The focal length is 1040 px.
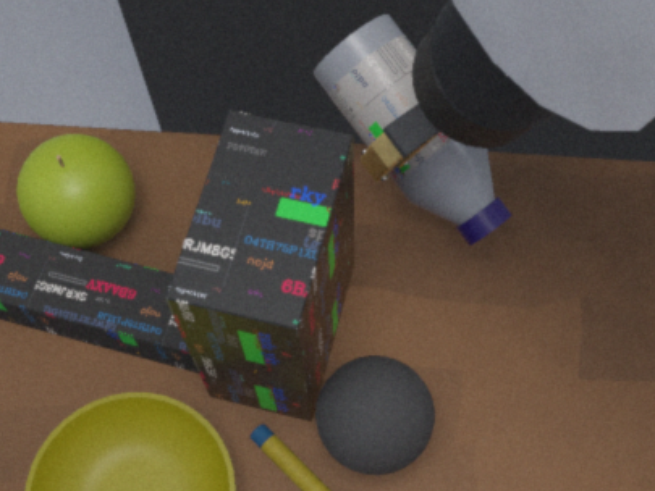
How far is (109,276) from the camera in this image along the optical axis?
1.996ft

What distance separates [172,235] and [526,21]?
0.36 meters

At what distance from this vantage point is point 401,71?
571 mm

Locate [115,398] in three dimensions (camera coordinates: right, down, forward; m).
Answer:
(-0.122, 0.088, 0.590)

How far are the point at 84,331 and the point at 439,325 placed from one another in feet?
0.70

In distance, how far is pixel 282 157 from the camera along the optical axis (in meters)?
0.50

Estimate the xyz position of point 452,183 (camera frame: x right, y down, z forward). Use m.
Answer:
(0.068, -0.034, 0.571)

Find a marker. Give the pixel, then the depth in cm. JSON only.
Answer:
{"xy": [311, 485], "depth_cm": 58.2}

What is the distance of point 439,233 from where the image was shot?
25.98 inches

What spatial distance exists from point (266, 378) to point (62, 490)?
0.465 ft

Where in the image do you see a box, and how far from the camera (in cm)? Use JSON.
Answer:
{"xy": [267, 264], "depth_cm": 48.0}

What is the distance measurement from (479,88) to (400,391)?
0.599ft

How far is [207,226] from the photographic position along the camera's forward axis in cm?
48.8

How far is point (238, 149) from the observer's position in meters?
0.51

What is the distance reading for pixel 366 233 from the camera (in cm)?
66.1

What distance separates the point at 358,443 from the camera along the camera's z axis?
1.793 feet
